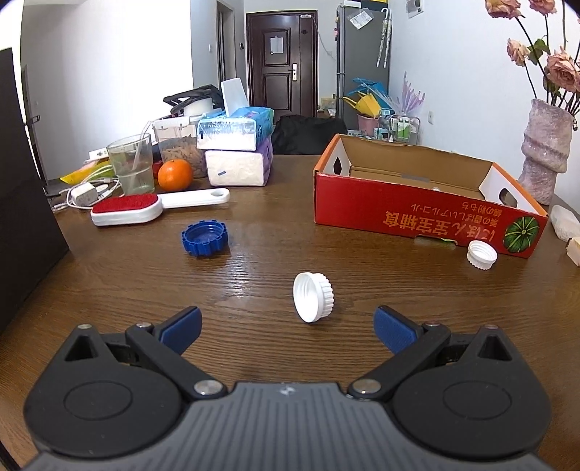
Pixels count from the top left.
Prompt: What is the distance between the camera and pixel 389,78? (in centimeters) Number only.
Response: 240.3

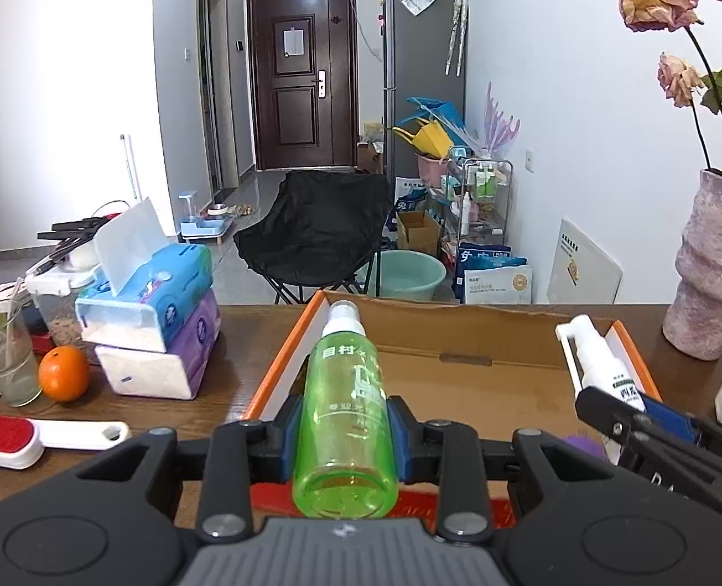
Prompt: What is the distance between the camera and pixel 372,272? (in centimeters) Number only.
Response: 174.8

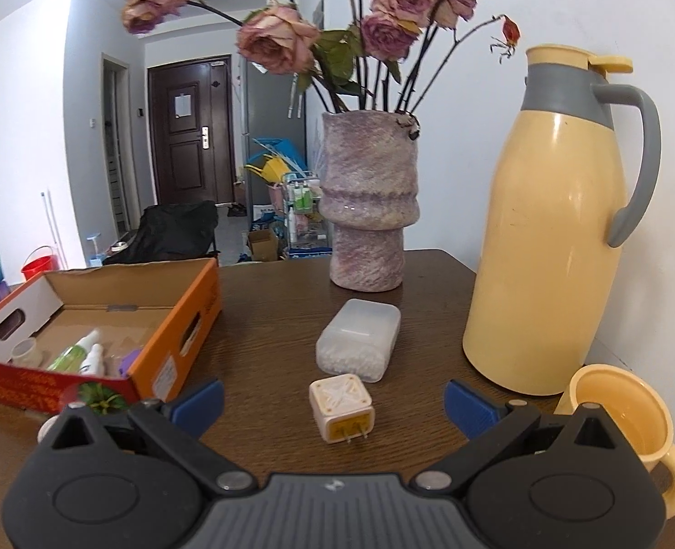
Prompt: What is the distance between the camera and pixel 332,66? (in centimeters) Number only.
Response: 34.3

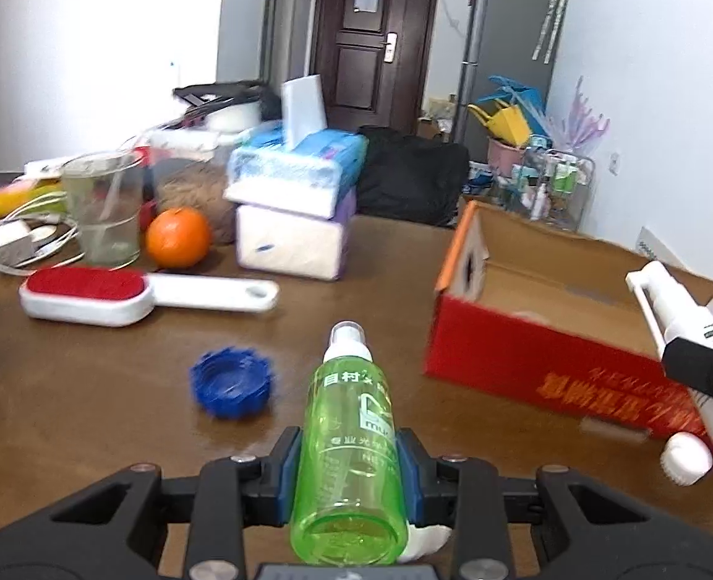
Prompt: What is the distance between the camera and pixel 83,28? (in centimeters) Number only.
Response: 224.5

